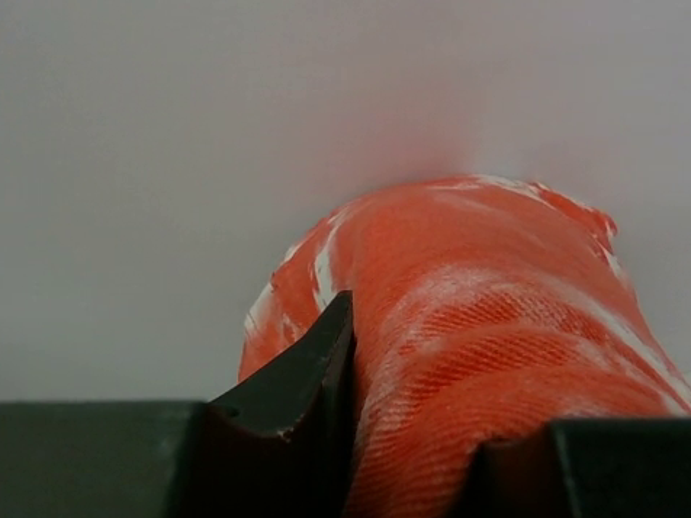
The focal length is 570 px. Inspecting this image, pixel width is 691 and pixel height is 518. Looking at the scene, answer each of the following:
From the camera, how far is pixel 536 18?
0.21 metres

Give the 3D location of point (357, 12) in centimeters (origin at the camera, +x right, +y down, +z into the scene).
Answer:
(0.5, -9.0, 20.3)

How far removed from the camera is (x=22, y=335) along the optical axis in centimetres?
34.0

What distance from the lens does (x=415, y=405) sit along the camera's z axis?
0.262 feet

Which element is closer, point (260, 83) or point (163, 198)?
point (260, 83)

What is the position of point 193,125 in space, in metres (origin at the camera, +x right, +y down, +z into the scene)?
(-0.063, -0.056, 0.238)

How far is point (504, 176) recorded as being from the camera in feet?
0.86

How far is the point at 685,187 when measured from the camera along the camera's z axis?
0.889 ft

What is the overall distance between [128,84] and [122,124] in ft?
0.06

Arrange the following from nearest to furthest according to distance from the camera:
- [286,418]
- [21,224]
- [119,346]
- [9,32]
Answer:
[286,418], [9,32], [21,224], [119,346]

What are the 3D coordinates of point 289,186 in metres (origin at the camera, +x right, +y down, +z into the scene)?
(-0.026, -0.034, 0.264)

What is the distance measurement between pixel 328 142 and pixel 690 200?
0.619 ft

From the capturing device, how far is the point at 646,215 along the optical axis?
285 mm

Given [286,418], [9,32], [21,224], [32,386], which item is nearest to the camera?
[286,418]

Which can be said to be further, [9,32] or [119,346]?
[119,346]

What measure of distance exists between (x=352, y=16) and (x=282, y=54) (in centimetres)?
3.0

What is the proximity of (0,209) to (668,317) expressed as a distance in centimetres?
38.1

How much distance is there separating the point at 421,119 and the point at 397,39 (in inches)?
1.51

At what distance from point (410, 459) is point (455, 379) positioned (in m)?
0.01

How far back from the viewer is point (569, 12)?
204mm

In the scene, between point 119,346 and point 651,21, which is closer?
point 651,21

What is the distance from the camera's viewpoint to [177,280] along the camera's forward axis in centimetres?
30.9

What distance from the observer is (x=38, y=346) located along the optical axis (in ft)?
1.14
